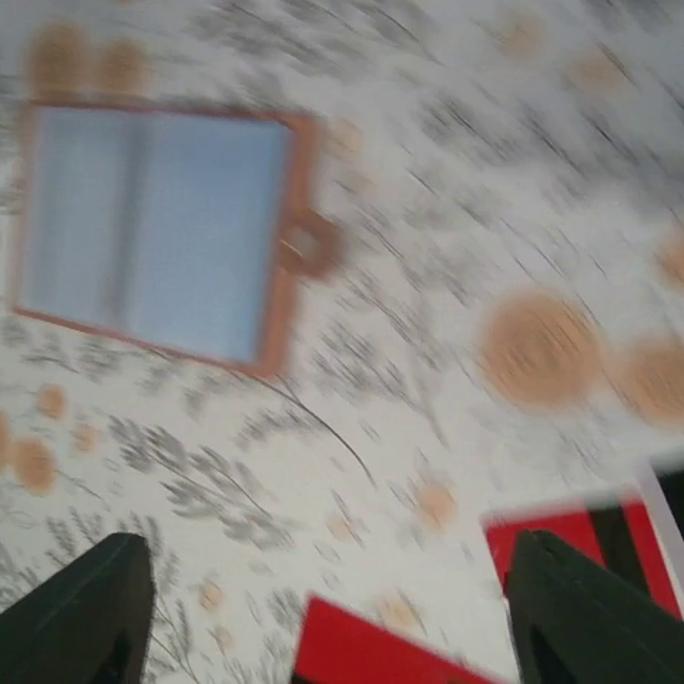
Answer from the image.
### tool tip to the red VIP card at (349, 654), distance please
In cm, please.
17.4

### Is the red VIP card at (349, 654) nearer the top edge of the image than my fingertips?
no

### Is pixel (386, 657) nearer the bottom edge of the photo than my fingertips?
yes

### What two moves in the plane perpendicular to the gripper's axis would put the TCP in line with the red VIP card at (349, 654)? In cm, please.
0.5 to the right, then 14.5 down

